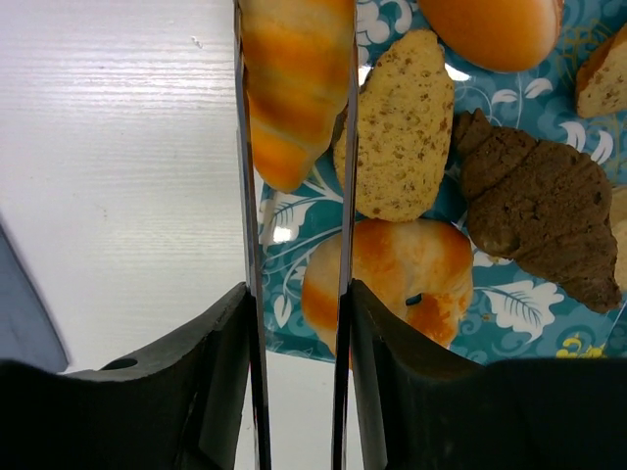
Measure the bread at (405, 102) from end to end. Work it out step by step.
Real size ≈ 10.1 cm
Opposite edges: (400, 220), (409, 31)
Apparent size = √((409 − 400)² + (220 − 31)²) = 189 px
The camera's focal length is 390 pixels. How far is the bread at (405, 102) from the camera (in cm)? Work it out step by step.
Depth = focal length × real size ÷ apparent size = 390 × 10.1 ÷ 189 = 20.8 cm
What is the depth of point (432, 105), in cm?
20.8
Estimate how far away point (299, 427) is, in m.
0.31
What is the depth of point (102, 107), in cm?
23.0
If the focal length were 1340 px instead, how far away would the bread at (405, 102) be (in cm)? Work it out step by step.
Depth = focal length × real size ÷ apparent size = 1340 × 10.1 ÷ 189 = 71.6 cm
